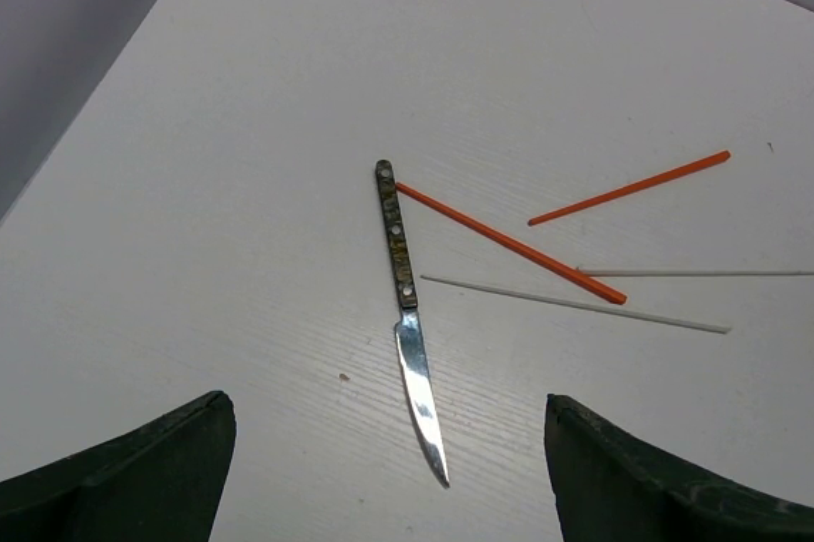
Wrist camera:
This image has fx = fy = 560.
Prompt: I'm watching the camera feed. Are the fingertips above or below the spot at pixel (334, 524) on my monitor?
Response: Above.

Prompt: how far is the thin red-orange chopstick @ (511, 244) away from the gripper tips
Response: 285 mm.

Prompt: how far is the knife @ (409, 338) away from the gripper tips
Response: 232 mm.

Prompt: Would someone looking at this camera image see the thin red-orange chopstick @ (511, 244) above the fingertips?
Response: Yes.

